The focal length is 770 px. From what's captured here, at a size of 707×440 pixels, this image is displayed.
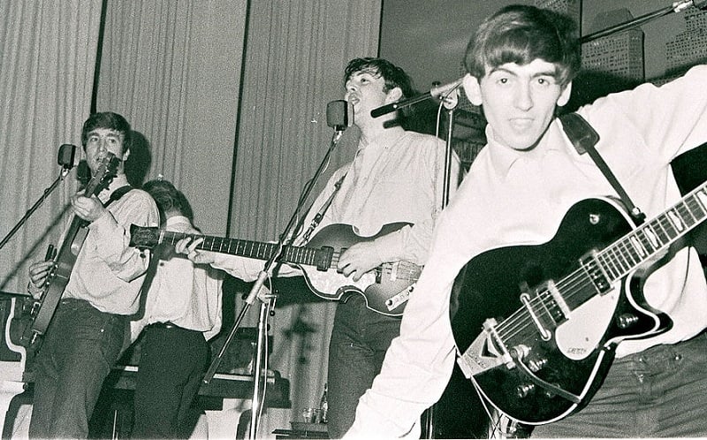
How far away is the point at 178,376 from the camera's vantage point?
14.2 ft

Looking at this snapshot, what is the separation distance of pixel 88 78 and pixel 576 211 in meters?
5.02

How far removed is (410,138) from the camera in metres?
3.87

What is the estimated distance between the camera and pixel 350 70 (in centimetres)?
400

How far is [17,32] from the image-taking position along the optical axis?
5910 mm

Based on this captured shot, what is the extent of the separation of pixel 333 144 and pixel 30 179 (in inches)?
131

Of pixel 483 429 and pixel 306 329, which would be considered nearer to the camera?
pixel 483 429

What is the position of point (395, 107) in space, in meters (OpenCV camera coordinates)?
(0.16, -0.43, 2.94)

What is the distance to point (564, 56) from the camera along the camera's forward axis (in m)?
2.04

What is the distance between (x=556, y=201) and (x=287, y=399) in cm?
392

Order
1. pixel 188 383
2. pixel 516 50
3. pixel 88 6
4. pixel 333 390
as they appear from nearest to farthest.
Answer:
1. pixel 516 50
2. pixel 333 390
3. pixel 188 383
4. pixel 88 6

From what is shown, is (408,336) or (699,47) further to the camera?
(699,47)

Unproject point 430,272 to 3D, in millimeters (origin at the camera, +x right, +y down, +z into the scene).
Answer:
(214, 145, 2115)

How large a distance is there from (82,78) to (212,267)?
262 cm

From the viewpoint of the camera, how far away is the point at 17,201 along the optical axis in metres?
5.69

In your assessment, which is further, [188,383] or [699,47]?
[699,47]

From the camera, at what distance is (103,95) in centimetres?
628

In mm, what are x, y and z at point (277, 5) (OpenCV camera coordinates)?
(-733, -2056, 7340)

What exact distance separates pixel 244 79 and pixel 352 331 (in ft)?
14.0

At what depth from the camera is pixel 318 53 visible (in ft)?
24.4

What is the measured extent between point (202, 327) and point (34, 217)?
6.64ft

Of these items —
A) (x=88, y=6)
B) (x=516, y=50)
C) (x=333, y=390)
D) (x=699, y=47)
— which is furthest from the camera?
(x=88, y=6)

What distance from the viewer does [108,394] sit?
4789mm
